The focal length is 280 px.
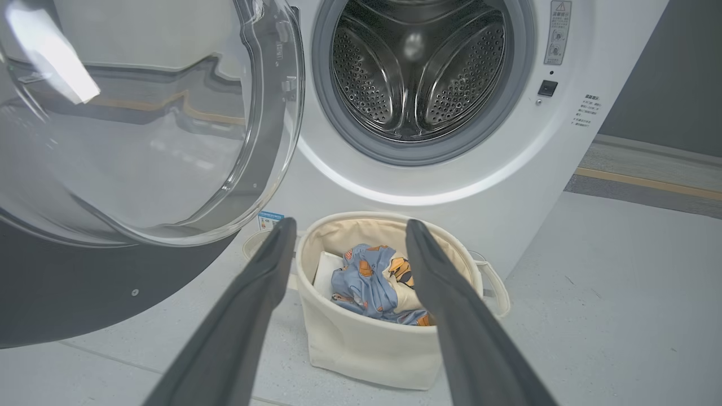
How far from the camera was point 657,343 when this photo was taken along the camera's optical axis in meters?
0.613

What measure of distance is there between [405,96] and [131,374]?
720 millimetres

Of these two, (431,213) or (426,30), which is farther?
(431,213)

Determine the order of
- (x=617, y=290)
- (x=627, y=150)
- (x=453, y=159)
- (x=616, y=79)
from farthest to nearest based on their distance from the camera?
1. (x=627, y=150)
2. (x=617, y=290)
3. (x=453, y=159)
4. (x=616, y=79)

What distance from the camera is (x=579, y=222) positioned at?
0.960 metres

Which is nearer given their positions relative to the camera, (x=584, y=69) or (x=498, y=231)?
(x=584, y=69)

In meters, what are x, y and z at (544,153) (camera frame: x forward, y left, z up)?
(0.457, -0.306, 0.071)

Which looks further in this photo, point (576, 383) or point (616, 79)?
point (576, 383)

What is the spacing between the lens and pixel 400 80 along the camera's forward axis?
47.1 cm

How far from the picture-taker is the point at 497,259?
61.7cm

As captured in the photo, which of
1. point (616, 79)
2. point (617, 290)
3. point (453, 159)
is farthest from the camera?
point (617, 290)

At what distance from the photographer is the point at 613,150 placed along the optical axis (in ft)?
3.881

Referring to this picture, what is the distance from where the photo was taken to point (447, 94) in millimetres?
460

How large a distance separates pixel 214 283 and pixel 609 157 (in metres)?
1.523

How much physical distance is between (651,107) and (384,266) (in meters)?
1.556

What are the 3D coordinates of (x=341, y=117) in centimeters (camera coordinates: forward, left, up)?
(51.0, 3.5, 14.6)

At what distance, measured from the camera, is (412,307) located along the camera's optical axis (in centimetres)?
41.4

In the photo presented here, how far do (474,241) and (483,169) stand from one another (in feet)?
0.557

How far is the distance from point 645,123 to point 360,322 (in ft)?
5.449

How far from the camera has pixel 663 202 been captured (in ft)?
3.660

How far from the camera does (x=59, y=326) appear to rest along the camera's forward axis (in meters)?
0.221

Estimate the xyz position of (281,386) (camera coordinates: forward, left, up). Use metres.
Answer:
(0.498, 0.144, -0.347)

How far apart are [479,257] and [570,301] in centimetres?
31.0
